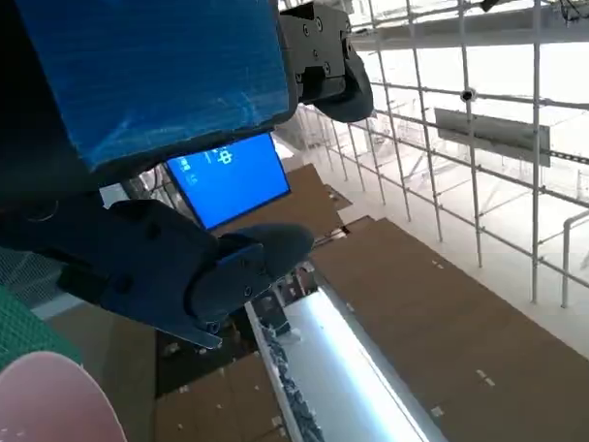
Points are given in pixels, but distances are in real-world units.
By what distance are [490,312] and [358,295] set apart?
879mm

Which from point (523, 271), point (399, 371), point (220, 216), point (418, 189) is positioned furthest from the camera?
point (418, 189)

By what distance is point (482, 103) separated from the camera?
306.6 centimetres

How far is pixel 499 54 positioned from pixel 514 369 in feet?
7.228

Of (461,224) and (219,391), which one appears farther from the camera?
(461,224)

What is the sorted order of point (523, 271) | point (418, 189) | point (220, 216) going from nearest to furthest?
point (220, 216) → point (523, 271) → point (418, 189)

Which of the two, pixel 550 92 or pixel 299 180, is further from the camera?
pixel 299 180

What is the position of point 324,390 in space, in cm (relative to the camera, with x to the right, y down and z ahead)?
(19.2, 109.7, 244.6)

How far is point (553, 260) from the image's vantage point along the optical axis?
276.6 cm

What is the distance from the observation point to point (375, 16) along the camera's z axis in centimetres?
379.1

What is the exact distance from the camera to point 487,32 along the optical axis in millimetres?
2715

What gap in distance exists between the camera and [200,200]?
4.500 ft

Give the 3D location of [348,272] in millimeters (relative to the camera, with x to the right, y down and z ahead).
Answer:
(433, 418, 3061)

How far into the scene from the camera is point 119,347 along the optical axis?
227.6 cm

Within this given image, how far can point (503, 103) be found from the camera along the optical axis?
2889 millimetres

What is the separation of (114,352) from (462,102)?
10.671 ft

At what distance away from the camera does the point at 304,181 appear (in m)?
3.769

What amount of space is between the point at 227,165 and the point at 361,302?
172.2 cm

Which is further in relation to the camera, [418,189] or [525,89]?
[418,189]

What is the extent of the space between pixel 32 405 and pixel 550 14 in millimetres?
3000

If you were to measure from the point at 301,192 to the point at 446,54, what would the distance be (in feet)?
5.739

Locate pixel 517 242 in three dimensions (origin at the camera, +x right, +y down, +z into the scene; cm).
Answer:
(180.9, 17.6, 303.8)

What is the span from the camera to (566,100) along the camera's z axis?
2.460 metres
